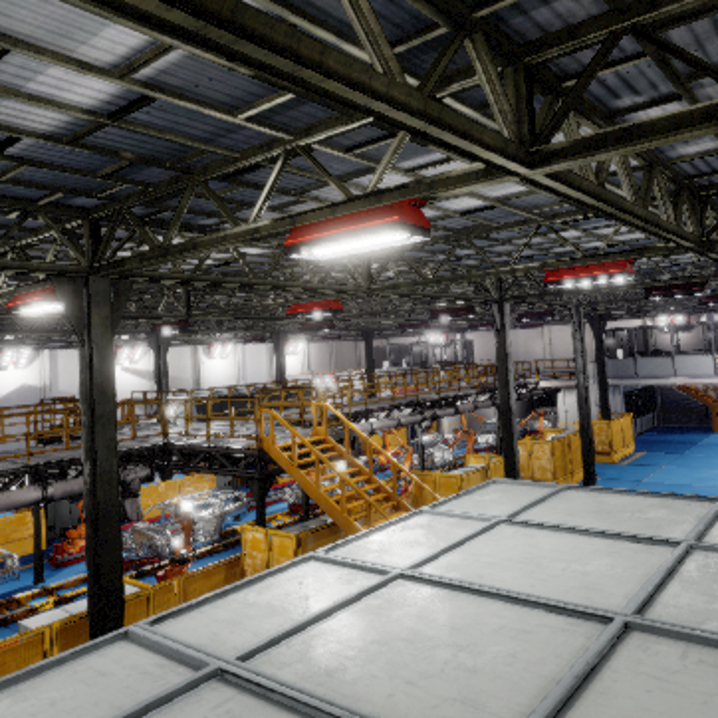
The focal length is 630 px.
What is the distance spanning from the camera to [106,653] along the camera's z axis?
4.49m

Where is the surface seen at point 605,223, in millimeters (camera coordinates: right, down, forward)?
(5703, -3199, 14769)

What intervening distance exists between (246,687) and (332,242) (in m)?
4.32

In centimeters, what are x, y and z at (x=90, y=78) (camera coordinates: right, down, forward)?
(-252, -263, 570)

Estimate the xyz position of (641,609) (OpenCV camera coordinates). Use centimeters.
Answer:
(205, 180, 481)

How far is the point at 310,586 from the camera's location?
18.4ft

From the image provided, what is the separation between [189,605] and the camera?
5174 mm

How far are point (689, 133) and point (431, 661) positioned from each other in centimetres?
427

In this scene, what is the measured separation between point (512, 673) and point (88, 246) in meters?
9.21

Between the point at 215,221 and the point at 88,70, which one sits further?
the point at 215,221

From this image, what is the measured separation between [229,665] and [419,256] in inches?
594

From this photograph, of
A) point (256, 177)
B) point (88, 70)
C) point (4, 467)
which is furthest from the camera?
point (4, 467)

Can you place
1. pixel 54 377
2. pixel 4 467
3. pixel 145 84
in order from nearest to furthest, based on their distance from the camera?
pixel 145 84 < pixel 4 467 < pixel 54 377

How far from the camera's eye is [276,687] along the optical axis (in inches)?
151

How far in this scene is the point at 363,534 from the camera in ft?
22.9

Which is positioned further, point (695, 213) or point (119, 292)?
point (695, 213)

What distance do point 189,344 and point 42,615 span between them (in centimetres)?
3525

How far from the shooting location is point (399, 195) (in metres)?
6.56

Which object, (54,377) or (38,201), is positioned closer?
(38,201)

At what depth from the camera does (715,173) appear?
10654mm

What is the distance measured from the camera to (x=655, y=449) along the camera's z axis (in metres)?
38.1

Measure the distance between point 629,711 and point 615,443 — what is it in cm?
3388

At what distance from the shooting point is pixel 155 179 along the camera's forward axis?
8993 millimetres
